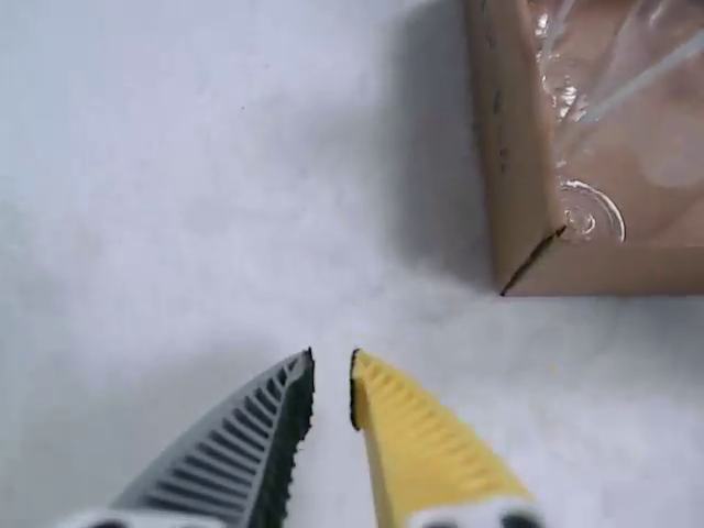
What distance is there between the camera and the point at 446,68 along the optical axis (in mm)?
193

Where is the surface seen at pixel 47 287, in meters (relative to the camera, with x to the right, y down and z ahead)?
(-0.105, 0.008, 0.170)

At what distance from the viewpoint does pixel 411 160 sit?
18.0 centimetres

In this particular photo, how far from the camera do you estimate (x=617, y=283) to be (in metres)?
0.155

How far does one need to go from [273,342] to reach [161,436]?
4.4 cm

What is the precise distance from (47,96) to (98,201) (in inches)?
2.18

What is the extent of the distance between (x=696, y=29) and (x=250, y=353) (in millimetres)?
215

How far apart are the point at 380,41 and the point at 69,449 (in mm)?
181

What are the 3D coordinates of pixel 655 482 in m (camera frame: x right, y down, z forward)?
(0.088, 0.064, 0.146)

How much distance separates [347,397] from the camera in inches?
6.24

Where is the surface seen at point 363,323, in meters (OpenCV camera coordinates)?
(0.003, 0.020, 0.165)

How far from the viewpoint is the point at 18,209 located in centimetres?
18.0

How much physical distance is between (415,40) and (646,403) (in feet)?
0.506

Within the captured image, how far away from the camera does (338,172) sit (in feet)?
0.590

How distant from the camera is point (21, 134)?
191mm

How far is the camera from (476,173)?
0.178m

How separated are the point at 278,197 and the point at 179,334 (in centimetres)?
5.8

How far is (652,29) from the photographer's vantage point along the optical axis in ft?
0.647
